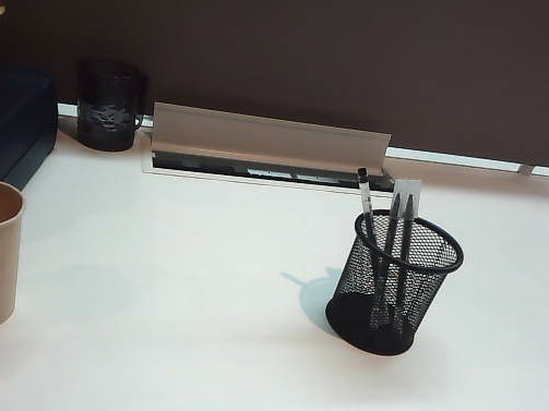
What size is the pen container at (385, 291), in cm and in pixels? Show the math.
True span: about 12.6 cm
Edge pixels: (371, 352), (416, 218)
Span in pixels = sqrt((416 - 371)^2 + (352 - 218)^2) = 141 px
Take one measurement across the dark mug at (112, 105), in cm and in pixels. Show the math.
True span: about 11.6 cm
Edge pixels: (112, 60), (112, 150)
Span in pixels = 150 - 60 = 90 px
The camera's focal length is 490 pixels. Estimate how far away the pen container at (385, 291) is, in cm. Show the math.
Depth = focal length * true span / span in pixels = 490 * 12.6 / 141 = 43.8 cm
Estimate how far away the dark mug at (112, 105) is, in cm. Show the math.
Depth = focal length * true span / span in pixels = 490 * 11.6 / 90 = 63.2 cm
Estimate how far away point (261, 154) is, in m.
0.751
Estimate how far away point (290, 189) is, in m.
0.675
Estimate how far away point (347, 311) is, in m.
0.437
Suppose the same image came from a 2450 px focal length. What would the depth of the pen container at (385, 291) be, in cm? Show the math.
Depth = focal length * true span / span in pixels = 2450 * 12.6 / 141 = 218.9 cm
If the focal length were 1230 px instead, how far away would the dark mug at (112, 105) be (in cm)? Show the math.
Depth = focal length * true span / span in pixels = 1230 * 11.6 / 90 = 158.5 cm
